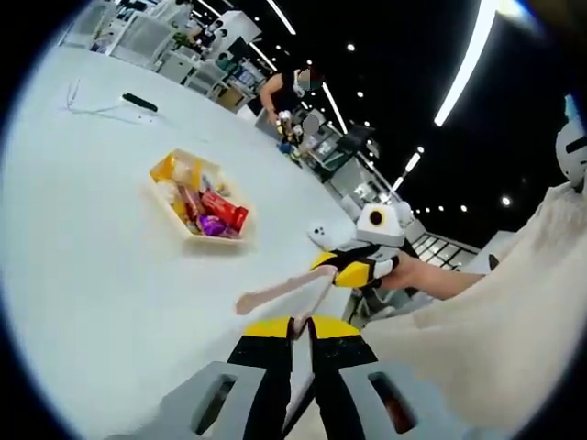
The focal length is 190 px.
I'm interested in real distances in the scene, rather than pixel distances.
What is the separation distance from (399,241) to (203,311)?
29.2 centimetres

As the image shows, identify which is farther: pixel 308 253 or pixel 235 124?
pixel 235 124

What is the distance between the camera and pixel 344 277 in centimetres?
21.3

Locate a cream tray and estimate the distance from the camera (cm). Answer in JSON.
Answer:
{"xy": [183, 231], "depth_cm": 20.7}

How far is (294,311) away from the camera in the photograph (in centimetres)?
31.4

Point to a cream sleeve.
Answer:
[495, 312]

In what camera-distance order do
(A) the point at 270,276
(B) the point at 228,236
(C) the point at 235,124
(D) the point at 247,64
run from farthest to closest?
(D) the point at 247,64 → (C) the point at 235,124 → (A) the point at 270,276 → (B) the point at 228,236

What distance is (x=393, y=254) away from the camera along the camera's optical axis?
0.860 ft

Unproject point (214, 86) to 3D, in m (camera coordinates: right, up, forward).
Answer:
(-1.270, 2.098, 2.194)

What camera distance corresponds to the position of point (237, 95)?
3.439 metres

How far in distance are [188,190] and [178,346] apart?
8.73 inches

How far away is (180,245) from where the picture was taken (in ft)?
0.722

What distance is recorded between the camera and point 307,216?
0.752 m

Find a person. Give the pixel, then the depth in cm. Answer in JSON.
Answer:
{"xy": [286, 92], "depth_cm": 128.7}

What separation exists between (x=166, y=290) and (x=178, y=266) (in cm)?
3.8

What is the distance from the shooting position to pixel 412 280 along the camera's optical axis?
300mm

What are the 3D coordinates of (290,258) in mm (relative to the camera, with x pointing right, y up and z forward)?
(-18, -75, 429)

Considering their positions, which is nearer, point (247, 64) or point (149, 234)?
point (149, 234)

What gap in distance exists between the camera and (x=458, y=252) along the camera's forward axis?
3597 mm

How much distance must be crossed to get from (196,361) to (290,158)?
1426mm
